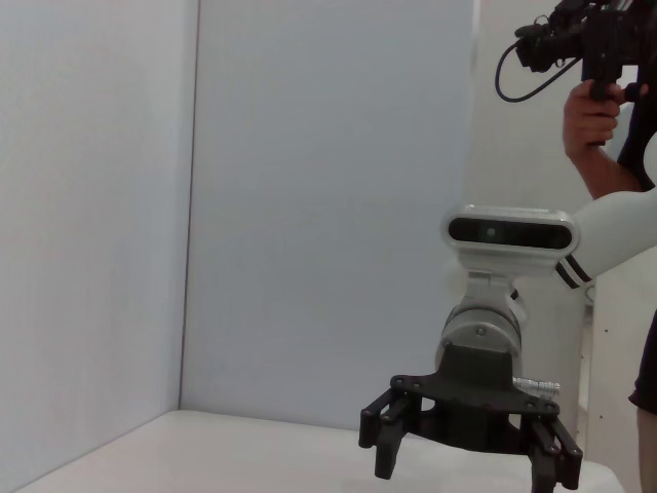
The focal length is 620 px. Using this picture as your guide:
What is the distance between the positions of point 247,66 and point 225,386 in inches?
17.55

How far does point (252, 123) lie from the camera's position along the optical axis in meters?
0.829

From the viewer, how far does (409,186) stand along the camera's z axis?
81.7 centimetres

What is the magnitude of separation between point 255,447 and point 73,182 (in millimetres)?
375

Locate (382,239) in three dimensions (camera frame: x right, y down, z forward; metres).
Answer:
(0.081, -0.013, 0.830)

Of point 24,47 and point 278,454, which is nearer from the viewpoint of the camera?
point 24,47

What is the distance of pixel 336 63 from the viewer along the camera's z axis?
80.9 cm

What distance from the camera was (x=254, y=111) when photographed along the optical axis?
0.825 meters

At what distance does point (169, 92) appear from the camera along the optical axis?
0.785 metres

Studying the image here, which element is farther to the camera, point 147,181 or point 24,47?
point 147,181

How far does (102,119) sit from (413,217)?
0.395 m

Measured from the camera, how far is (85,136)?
0.637 metres

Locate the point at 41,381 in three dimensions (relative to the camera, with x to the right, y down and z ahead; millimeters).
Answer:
(-274, 129, 617)

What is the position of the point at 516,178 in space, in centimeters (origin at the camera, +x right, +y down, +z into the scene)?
(43.7, -16.0, 140.6)

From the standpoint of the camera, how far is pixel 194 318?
90.0 centimetres

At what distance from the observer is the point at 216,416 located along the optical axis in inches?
34.73

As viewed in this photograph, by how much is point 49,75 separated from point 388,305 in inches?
19.11

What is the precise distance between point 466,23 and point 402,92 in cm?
11.3

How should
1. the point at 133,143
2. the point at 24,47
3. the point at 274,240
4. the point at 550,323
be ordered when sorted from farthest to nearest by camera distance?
the point at 550,323
the point at 274,240
the point at 133,143
the point at 24,47

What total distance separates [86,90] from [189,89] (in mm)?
211

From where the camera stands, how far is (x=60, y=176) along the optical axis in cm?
60.5

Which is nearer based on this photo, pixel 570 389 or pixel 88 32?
pixel 88 32

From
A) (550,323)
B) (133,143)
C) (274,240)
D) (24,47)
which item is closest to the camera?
(24,47)
